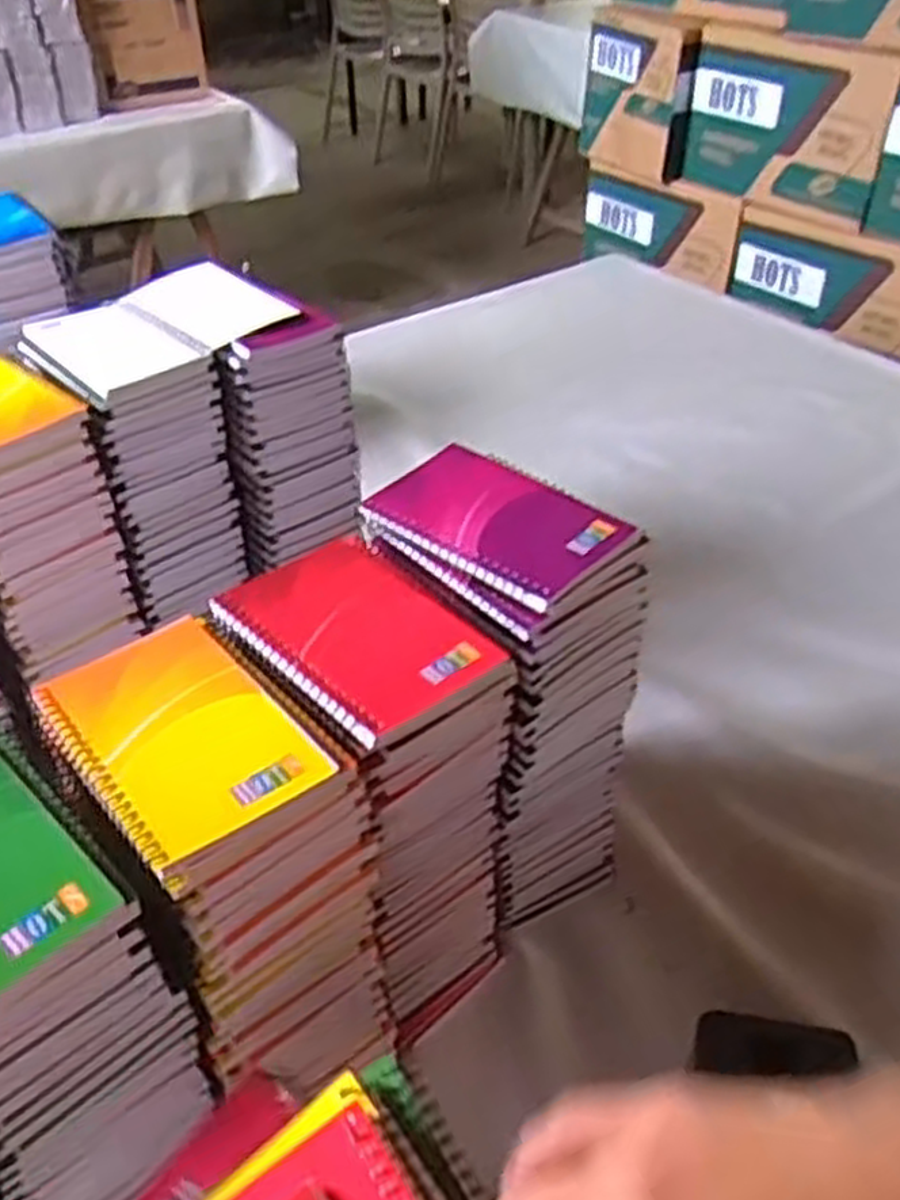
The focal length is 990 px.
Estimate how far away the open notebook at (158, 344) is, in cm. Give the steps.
Edge pixels: (47, 374), (274, 294)
Physical span ≈ 17.7 cm
Apparent span = √((274 - 47)² + (374 - 294)²) = 241 px
Depth = focal length · physical span / apparent span = 990 · 17.7 / 241 = 72.7 cm
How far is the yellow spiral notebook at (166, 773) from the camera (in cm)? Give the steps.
Edge pixels: (111, 652), (260, 844)
Physical span ≈ 10.6 cm
Apparent span = √((260 - 111)² + (844 - 652)²) = 243 px
Depth = focal length · physical span / apparent span = 990 · 10.6 / 243 = 43.2 cm
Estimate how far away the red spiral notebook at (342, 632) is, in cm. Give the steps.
Edge pixels: (210, 607), (513, 674)
Physical span ≈ 15.3 cm
Apparent span = √((513 - 210)² + (674 - 607)²) = 310 px
Depth = focal length · physical span / apparent span = 990 · 15.3 / 310 = 48.9 cm
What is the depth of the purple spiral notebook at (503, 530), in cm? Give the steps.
Edge pixels: (364, 503), (642, 542)
Physical span ≈ 15.3 cm
Apparent span = √((642 - 364)² + (542 - 503)²) = 281 px
Depth = focal length · physical span / apparent span = 990 · 15.3 / 281 = 53.9 cm
